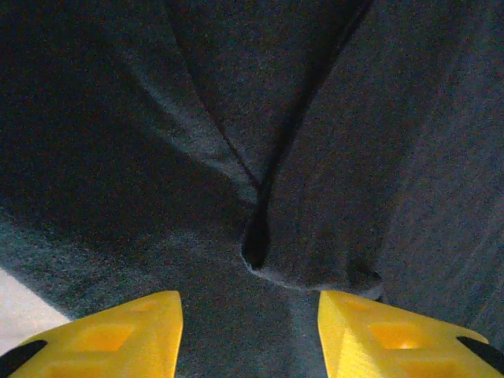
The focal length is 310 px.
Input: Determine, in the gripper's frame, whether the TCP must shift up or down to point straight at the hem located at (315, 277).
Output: down
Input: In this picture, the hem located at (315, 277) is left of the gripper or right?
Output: right
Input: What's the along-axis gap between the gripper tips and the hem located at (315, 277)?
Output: about 4.8 cm
